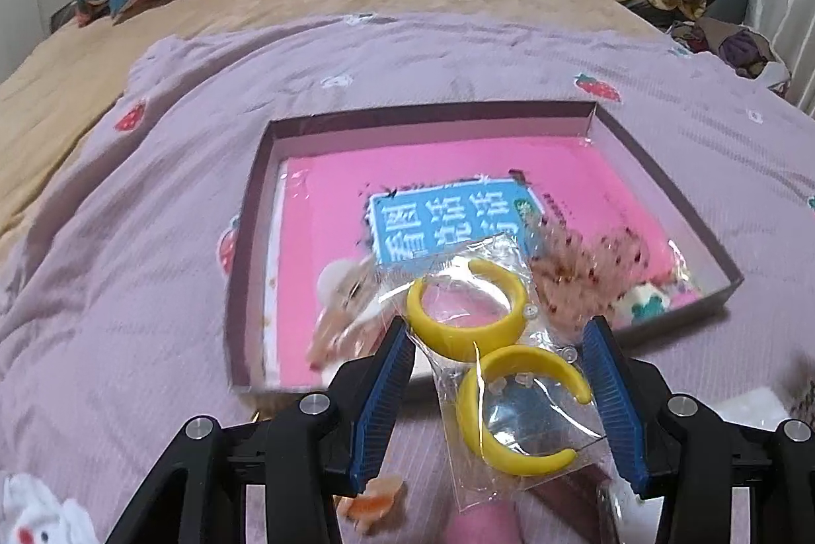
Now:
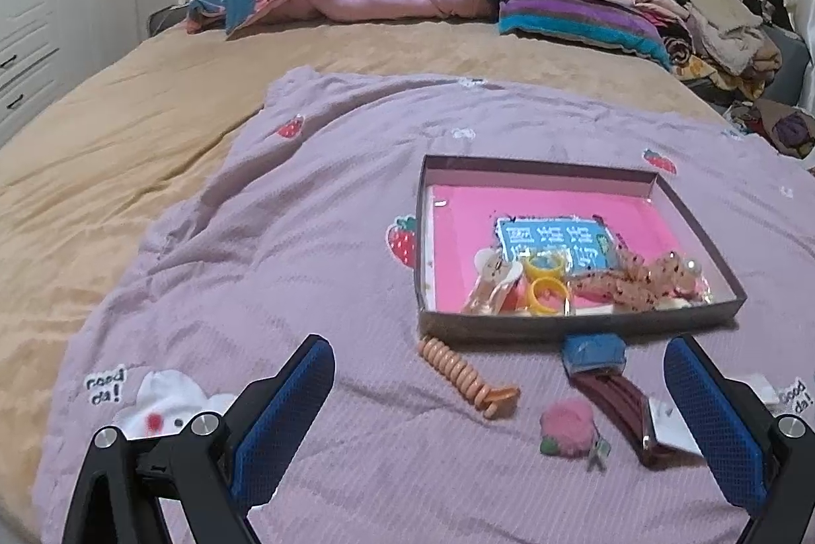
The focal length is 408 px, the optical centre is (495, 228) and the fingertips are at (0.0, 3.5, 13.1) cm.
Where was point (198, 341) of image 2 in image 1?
[36, 432]
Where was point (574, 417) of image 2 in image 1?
[487, 541]
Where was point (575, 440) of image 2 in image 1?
out of view
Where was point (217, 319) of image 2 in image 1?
[47, 400]
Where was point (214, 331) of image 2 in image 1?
[46, 417]
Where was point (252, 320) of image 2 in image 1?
[77, 398]
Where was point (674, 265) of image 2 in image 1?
[633, 251]
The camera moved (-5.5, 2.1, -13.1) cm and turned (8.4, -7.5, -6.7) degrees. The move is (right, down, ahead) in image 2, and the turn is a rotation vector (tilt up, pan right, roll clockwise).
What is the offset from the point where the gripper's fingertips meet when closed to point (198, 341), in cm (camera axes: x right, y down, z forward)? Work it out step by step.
In image 1: (36, 432)
Lens distortion: too large to triangulate
Depth ≈ 24.7 cm
Right of the camera ≈ -23.2 cm
Down from the camera ≈ 8.8 cm
Offset = (right, down, depth) − fingertips = (-23.2, 8.8, 24.7) − (0.0, 3.5, 13.1) = (-23.2, 5.3, 11.6) cm
Would closing now pinch that exact spot? no
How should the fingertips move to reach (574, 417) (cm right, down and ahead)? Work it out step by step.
In image 1: (487, 541)
Lens distortion: too large to triangulate
Depth ≈ 24.1 cm
Right of the camera ≈ 5.1 cm
Down from the camera ≈ 12.2 cm
Offset = (right, down, depth) − fingertips = (5.1, 12.2, 24.1) − (0.0, 3.5, 13.1) = (5.1, 8.7, 11.0) cm
Would closing now pinch that exact spot? no
